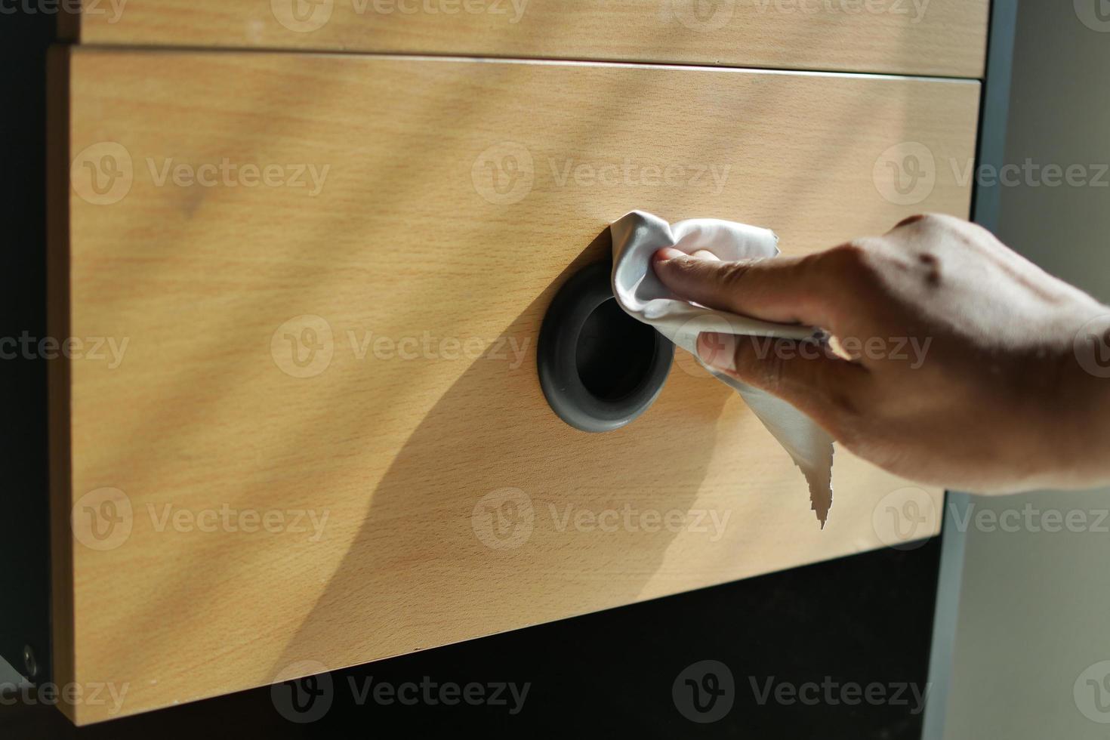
Query: How long is the light wood panel @ (418, 347) from one end to the other, in metres? Digits only.
Result: 0.369
Query: Work out how far the light wood panel @ (418, 347) is from the camera's viewpoint. Give it in metres. Digits only.
Result: 0.622
Query: Looking at this photo, what's the depth of the crumpled cloth, in metres? Digits only.
Result: 0.638
